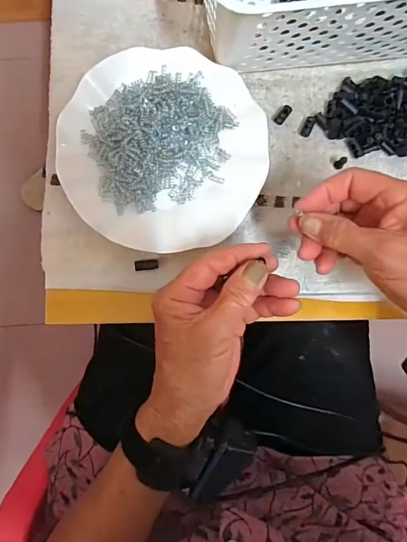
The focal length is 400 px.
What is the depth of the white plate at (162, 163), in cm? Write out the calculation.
Edge pixels: (54, 150), (269, 150)
Physical size ~ 19.5 cm
Size in pixels = 269 - 54 = 215 px
Depth = focal length * physical size / size in pixels = 400 * 19.5 / 215 = 36.3 cm
